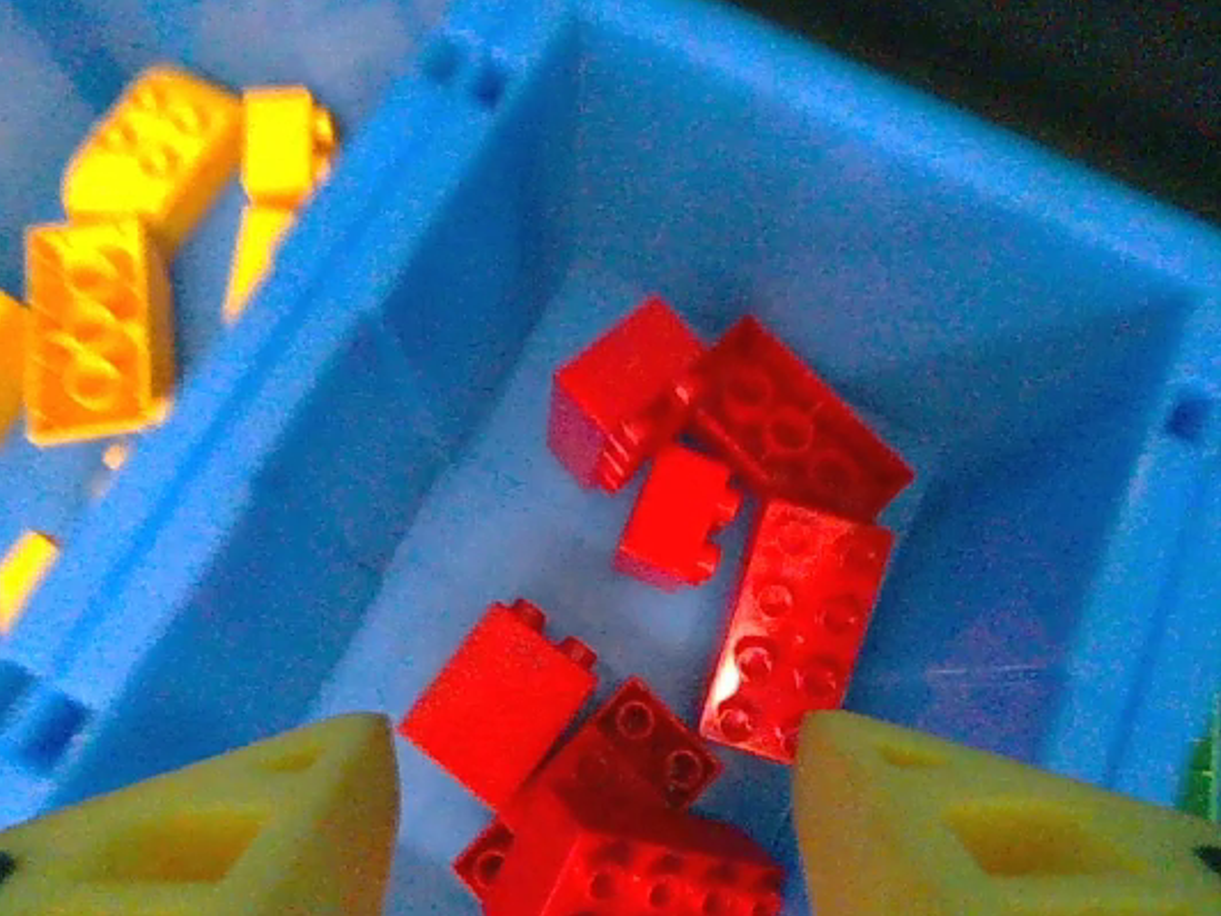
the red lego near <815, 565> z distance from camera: 22.7 cm
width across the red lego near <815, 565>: 3.2 cm
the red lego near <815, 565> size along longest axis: 6.2 cm
